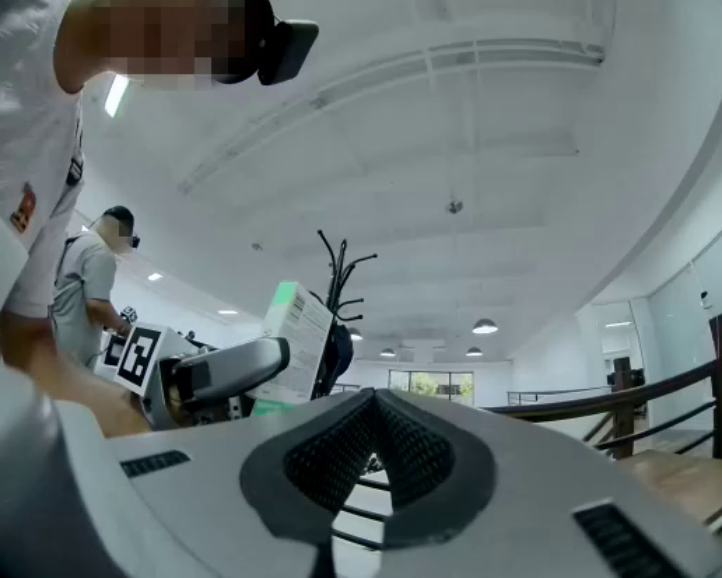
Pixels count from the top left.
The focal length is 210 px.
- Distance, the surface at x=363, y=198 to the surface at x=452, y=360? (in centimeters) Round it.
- 690 cm
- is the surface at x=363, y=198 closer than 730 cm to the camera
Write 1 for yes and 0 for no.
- 1
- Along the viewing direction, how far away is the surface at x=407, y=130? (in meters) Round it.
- 2.29 m
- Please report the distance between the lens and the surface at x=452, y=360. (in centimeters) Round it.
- 753 cm
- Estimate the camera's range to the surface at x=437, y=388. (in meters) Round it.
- 7.35 m
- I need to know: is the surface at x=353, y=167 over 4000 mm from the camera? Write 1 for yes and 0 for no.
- 0
